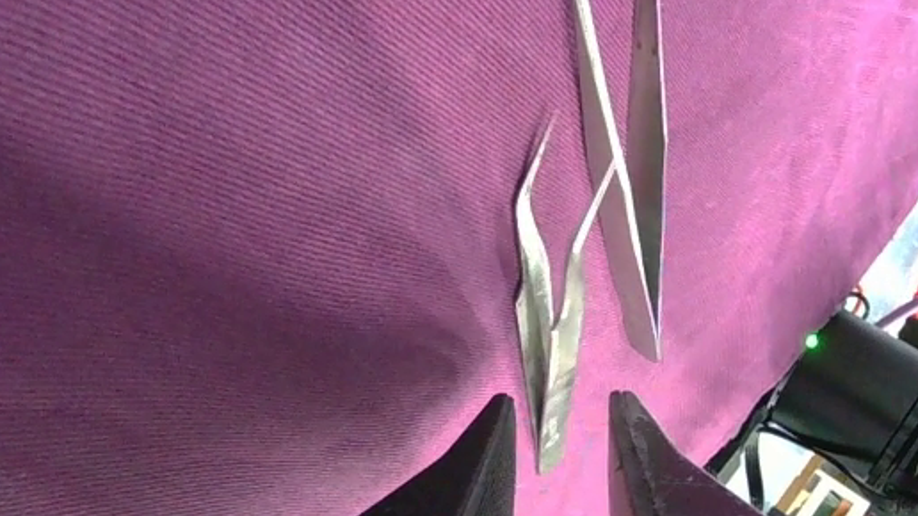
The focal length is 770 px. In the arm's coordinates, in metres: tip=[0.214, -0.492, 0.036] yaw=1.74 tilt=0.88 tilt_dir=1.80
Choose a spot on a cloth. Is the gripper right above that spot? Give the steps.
Cloth: at (175, 100)
Going straight down, the gripper lands at: (504, 370)
Offset right in the picture ~ -0.042 m
Offset up in the picture ~ 0.084 m
Picture right, in the arm's axes = (cos(yaw), sin(yaw)) = (cos(1.74), sin(1.74)) = (-0.168, 0.986)
Picture up, in the arm's axes = (-sin(yaw), cos(yaw)) = (-0.986, -0.168)
Move = offset right * picture right + offset up * picture up = -0.042 * (-0.168, 0.986) + 0.084 * (-0.986, -0.168) = (-0.076, -0.056) m
Target = tip + move = (0.214, -0.492) + (-0.076, -0.056) = (0.138, -0.548) m
Distance to move = sqrt((-0.076)**2 + (-0.056)**2) = 0.094 m
Lined up (within 0.02 m)? 0.094 >= 0.02, so no
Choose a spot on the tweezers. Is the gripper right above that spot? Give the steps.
Tweezers: at (636, 194)
Going straight down, the gripper lands at: (504, 370)
Offset right in the picture ~ 0.035 m
Offset up in the picture ~ 0.026 m
Picture right, in the arm's axes = (cos(yaw), sin(yaw)) = (cos(1.74), sin(1.74)) = (-0.168, 0.986)
Picture up, in the arm's axes = (-sin(yaw), cos(yaw)) = (-0.986, -0.168)
Move = offset right * picture right + offset up * picture up = 0.035 * (-0.168, 0.986) + 0.026 * (-0.986, -0.168) = (-0.032, 0.030) m
Target = tip + move = (0.214, -0.492) + (-0.032, 0.030) = (0.182, -0.462) m
Distance to move = sqrt((-0.032)**2 + 0.030**2) = 0.044 m
Lined up (within 0.02 m)? 0.044 >= 0.02, so no
